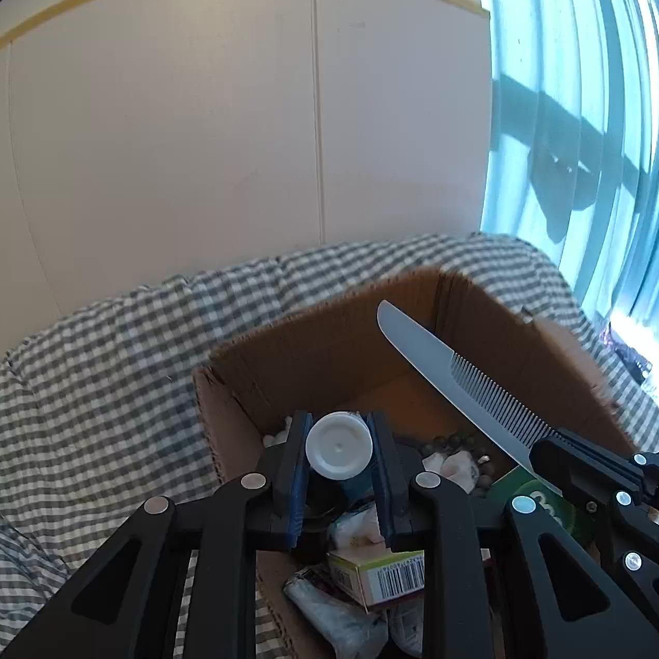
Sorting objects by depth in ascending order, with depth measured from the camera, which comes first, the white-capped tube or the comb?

The white-capped tube

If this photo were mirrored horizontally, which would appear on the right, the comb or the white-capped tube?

The white-capped tube

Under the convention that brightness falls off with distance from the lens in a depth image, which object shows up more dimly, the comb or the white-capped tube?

The comb

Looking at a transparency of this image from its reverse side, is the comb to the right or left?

Left

